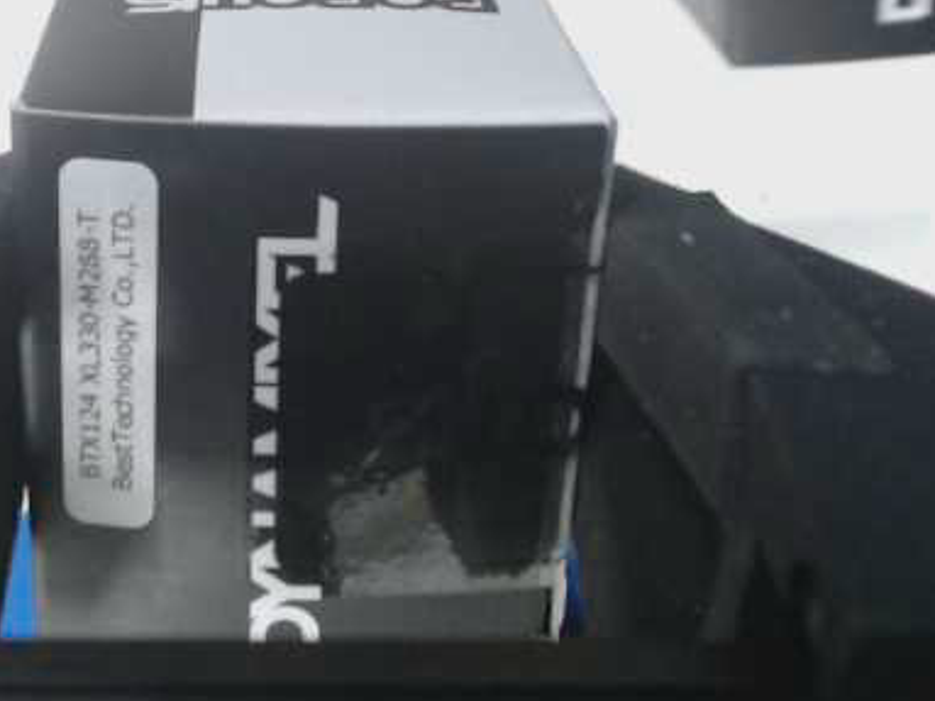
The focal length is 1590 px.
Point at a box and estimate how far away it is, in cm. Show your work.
Pixel: (313, 164)
Edges: (28, 288), (596, 288)
Span in pixels = 596 - 28 = 568 px
Physical span ≈ 4.7 cm
Depth = focal length * physical span / span in pixels = 1590 * 4.7 / 568 = 13.2 cm
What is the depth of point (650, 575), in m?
0.116
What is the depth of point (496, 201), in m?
0.128
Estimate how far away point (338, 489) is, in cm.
13.6
